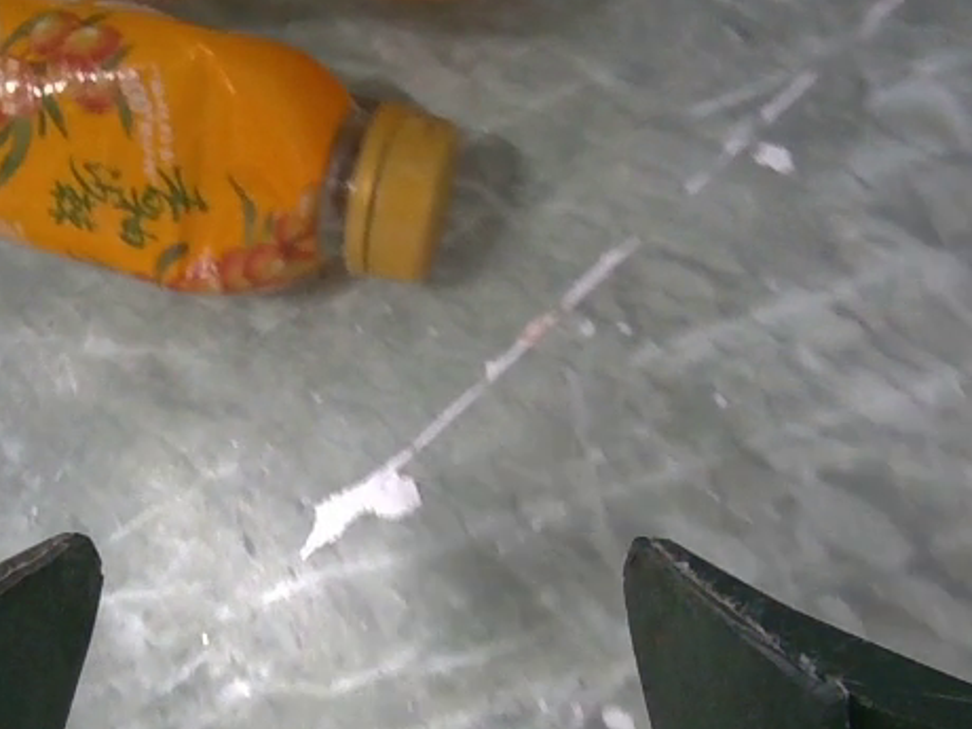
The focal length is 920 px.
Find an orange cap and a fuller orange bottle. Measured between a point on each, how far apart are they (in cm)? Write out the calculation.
Orange cap: pixel (402, 182), depth ≈ 20.0 cm
Fuller orange bottle: pixel (153, 146), depth ≈ 20.0 cm
Difference in the image plane ≈ 5.5 cm
Depth difference = 20.0 - 20.0 = 0.0 cm
Total distance = √(difference in the image plane² + depth difference²) = √(5.5² + 0.0²) = 5.5 cm
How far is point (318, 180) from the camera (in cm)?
20.1
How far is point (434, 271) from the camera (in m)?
0.238
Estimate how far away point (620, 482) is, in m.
0.226
